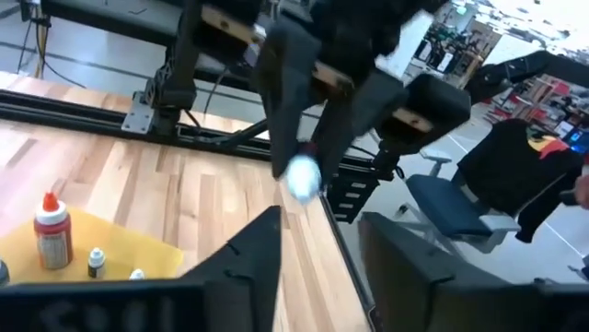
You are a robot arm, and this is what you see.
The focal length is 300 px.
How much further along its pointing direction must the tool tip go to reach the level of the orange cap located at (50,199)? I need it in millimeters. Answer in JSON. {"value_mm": 207}
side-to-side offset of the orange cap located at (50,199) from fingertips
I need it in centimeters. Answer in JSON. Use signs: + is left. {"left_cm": 29.3}
